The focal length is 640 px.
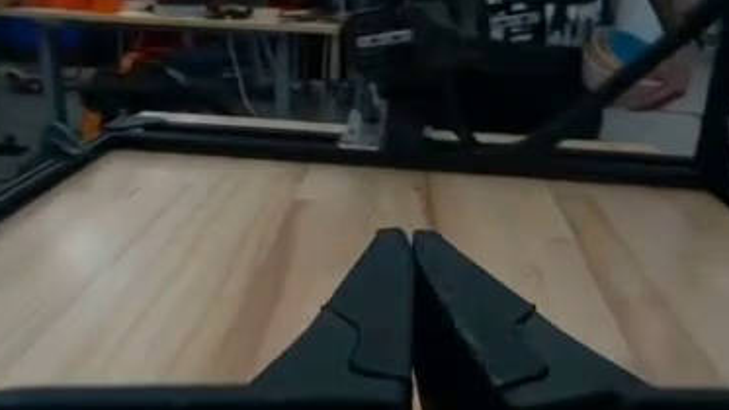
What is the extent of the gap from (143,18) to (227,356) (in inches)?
106.06

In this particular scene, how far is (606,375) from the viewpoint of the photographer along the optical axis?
0.06 meters

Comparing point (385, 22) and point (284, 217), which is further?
point (284, 217)

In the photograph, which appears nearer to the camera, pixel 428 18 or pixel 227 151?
pixel 428 18

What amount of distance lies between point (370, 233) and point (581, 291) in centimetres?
19.7

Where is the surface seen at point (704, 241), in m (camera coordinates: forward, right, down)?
(0.627, 0.337, 0.035)

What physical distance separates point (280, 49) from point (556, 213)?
2.80 metres

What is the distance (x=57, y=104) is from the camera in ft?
10.80

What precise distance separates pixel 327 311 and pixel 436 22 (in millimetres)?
503

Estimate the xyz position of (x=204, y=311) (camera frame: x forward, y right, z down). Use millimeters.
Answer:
(469, -117, 77)

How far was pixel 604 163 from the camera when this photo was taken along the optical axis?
0.80 meters

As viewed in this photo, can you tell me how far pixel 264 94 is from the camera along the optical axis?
364.9cm

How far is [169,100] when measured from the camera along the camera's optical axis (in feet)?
9.06

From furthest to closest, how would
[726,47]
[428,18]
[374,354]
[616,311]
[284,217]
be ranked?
[726,47], [284,217], [428,18], [616,311], [374,354]

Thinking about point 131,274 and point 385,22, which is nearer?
point 131,274

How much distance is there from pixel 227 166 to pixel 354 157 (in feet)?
0.51

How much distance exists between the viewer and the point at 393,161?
784 millimetres

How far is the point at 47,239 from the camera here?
22.15 inches

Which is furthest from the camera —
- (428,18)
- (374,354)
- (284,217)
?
(284,217)

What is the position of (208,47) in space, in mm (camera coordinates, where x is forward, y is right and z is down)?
(3507, -880, -887)

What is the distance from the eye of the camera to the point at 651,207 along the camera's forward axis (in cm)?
70.4

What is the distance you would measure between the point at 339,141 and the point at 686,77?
1.484 feet

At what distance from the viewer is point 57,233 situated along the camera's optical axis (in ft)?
1.89
